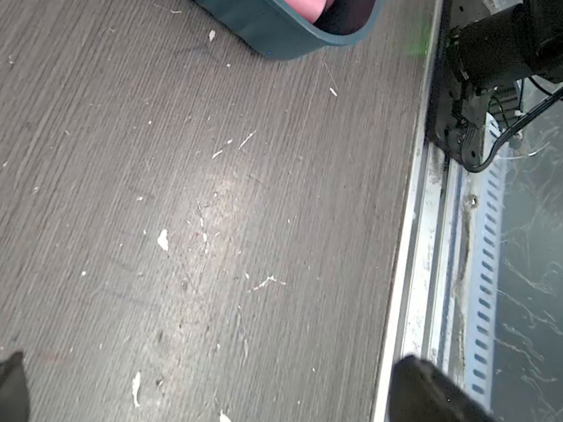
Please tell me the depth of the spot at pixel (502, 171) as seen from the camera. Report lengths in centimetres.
Around 49.9 cm

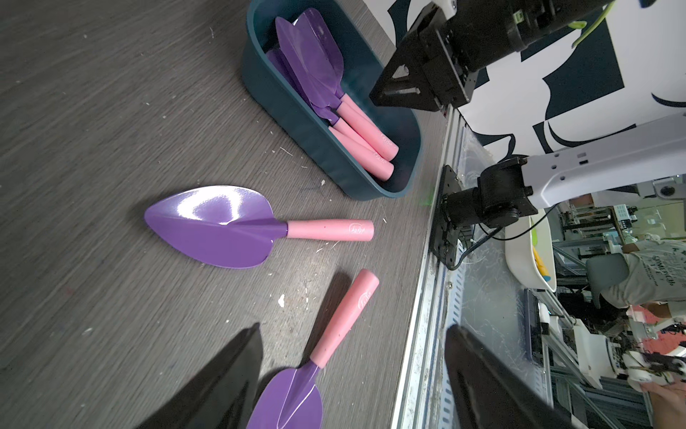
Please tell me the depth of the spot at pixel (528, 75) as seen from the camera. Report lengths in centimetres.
Around 52.7 cm

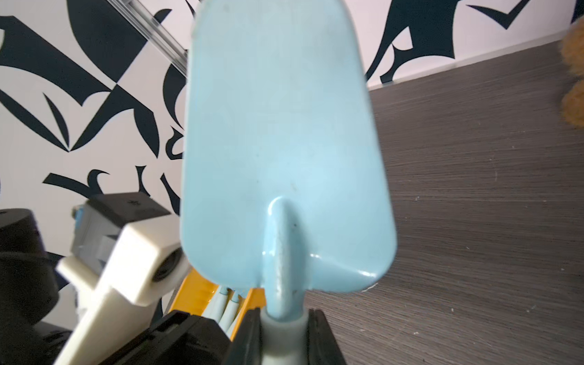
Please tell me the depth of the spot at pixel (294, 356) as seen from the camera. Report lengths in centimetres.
Around 6.8 cm

